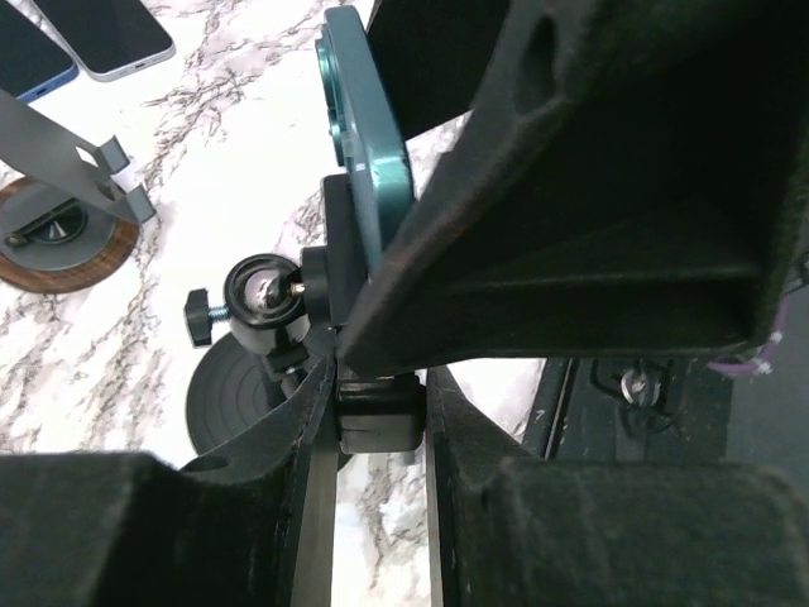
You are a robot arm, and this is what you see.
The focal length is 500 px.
> Which half, bottom or top, does the phone at (114, 37) occupy after the frame is given a three-quarter turn anticlockwise?
top
> In the picture, is moving to the phone at (114, 37) from the centre a move towards or away from the left edge?
towards
